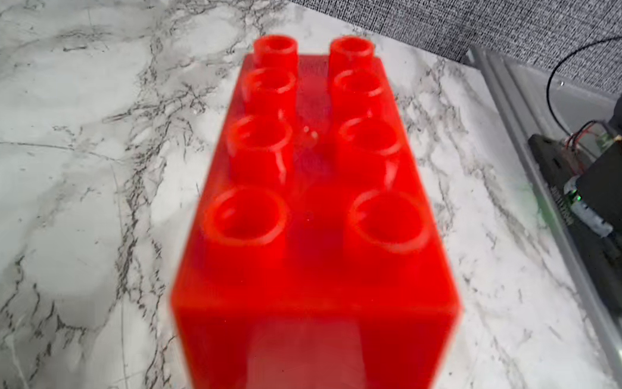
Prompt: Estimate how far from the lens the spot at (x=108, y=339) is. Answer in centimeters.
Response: 18 cm from the camera.

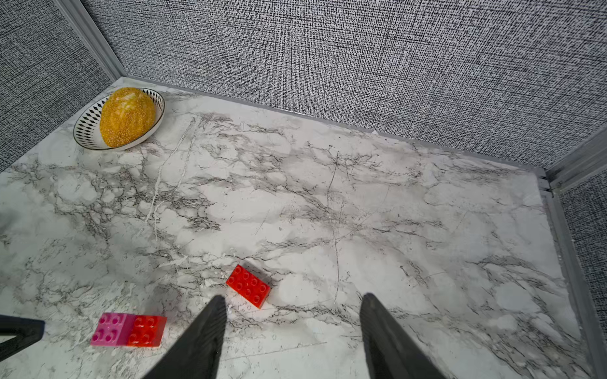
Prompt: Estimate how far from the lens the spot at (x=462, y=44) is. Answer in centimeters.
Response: 37 cm from the camera.

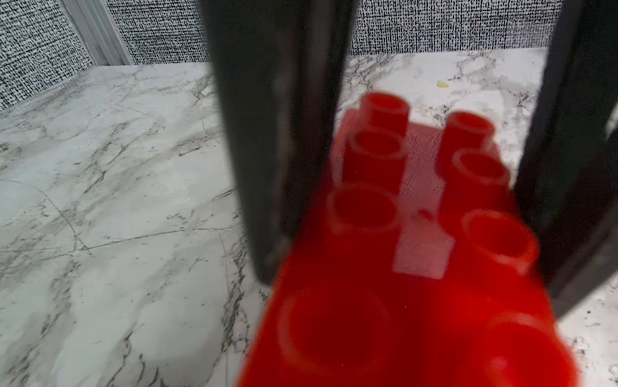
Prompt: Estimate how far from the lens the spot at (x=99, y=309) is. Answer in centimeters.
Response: 20 cm from the camera.

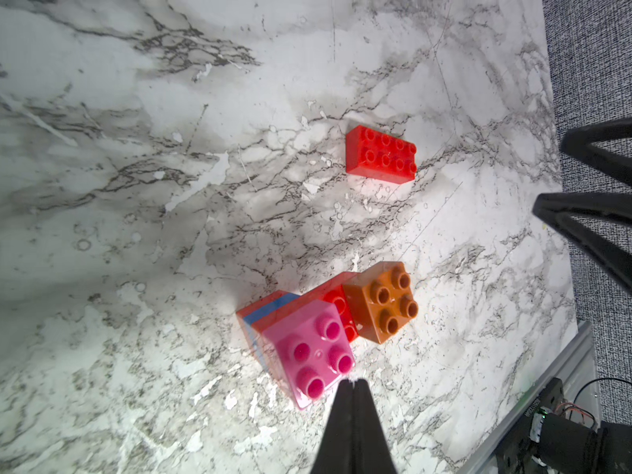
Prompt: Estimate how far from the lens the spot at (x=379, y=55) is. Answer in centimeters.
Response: 23 cm from the camera.

